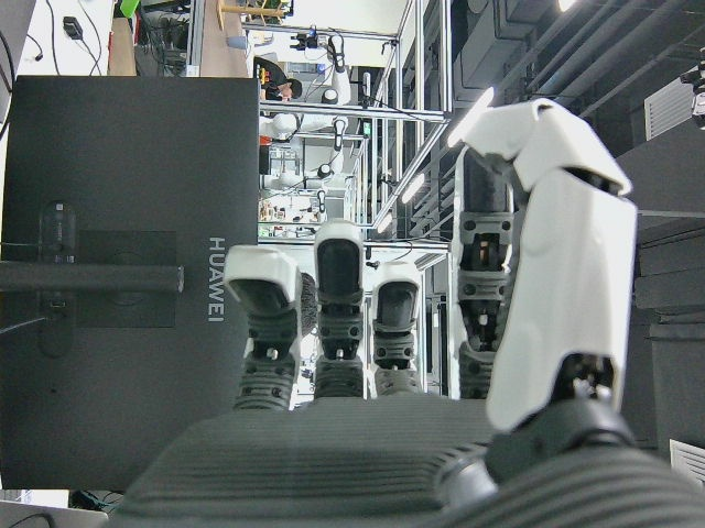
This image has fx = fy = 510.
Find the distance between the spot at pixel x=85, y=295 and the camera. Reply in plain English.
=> By my estimate, the spot at pixel x=85, y=295 is 25 in from the camera.
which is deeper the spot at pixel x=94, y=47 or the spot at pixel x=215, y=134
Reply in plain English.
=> Comparing the spot at pixel x=94, y=47 with the spot at pixel x=215, y=134, the object at greater depth is the spot at pixel x=94, y=47.
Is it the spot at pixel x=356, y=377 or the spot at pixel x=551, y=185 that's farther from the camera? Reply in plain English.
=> As for the spot at pixel x=356, y=377 and the spot at pixel x=551, y=185, the farther away is the spot at pixel x=356, y=377.
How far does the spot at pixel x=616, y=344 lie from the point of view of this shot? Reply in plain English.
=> The spot at pixel x=616, y=344 appears at a camera distance of 4 in.
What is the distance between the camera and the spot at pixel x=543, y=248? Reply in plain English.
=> Measured from the camera, the spot at pixel x=543, y=248 is 4 in away.
